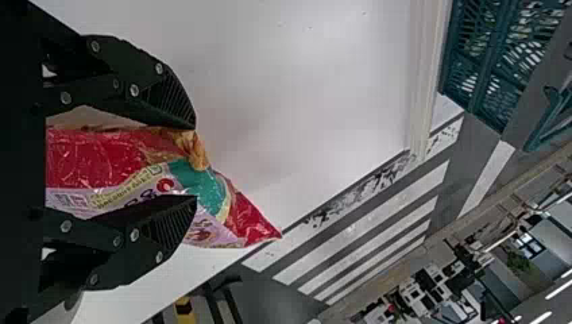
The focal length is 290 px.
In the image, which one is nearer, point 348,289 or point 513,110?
point 513,110

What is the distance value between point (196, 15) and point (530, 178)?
7.273 m

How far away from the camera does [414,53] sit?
1.270 ft

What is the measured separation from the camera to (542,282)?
35.918ft

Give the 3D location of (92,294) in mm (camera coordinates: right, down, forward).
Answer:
(-290, 197, 425)

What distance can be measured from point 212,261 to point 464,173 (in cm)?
402.5

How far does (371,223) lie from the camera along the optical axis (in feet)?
10.921

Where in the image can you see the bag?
(101, 159)

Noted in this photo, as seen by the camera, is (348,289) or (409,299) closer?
(348,289)

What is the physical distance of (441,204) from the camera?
4.321m

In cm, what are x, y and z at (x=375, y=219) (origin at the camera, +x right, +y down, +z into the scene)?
(95.7, 66.0, 329.6)

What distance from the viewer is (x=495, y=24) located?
33.0 cm

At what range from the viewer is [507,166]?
4708 millimetres

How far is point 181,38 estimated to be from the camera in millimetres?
237

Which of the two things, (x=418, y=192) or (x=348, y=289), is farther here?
(x=348, y=289)

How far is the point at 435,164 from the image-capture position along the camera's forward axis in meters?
2.982

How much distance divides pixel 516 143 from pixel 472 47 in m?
0.142

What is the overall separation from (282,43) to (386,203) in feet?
9.955
